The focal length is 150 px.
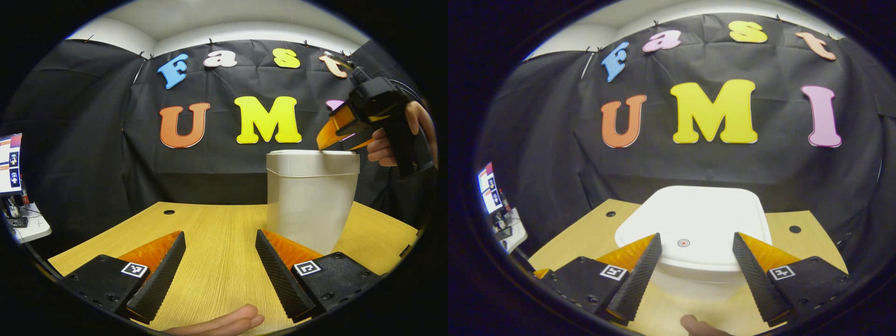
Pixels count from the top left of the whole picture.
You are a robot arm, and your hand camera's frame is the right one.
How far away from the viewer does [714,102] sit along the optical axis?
54.5 cm

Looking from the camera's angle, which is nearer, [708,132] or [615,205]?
[708,132]

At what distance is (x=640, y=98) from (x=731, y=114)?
455 mm

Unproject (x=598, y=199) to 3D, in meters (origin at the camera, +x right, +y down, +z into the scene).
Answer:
(-0.537, 0.244, 0.962)

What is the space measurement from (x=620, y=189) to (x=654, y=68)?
0.78 metres

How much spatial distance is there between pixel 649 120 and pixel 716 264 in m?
0.69

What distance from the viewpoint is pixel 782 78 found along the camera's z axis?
385 mm

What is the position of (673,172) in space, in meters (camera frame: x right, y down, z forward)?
(0.005, 0.023, 0.686)

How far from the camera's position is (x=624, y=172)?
0.79 m

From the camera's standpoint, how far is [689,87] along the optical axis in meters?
0.57

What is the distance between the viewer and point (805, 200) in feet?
1.52

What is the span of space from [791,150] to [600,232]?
904 mm

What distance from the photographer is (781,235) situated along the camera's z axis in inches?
15.71

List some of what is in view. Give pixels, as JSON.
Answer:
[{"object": "flat white lid", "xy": [698, 210]}]

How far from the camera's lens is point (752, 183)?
0.55m

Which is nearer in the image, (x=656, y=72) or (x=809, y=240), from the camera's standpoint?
(x=809, y=240)

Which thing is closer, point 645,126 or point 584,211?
point 645,126

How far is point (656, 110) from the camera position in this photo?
0.65 meters
